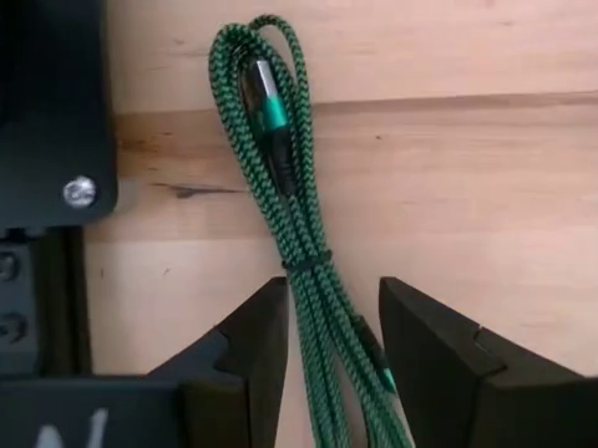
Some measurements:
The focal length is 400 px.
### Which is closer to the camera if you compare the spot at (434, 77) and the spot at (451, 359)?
the spot at (451, 359)

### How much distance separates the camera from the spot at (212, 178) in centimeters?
14.6 centimetres

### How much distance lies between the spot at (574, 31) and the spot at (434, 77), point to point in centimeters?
4.8 centimetres

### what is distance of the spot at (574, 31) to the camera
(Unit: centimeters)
13.4 centimetres

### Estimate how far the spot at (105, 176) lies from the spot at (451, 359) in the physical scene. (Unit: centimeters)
10.9 centimetres

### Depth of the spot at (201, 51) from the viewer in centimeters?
14.1 centimetres

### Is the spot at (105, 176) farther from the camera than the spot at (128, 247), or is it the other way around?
the spot at (128, 247)

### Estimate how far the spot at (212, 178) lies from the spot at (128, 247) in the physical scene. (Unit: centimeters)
4.1 centimetres

